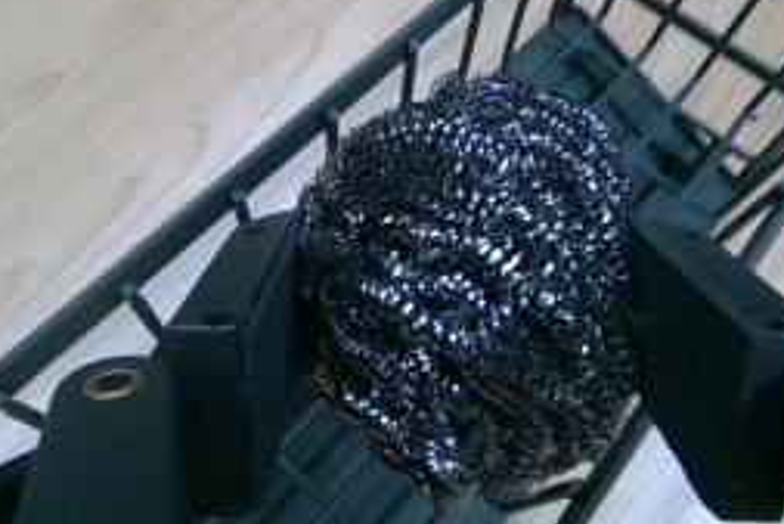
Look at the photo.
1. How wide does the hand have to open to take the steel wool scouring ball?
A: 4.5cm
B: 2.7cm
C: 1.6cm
A
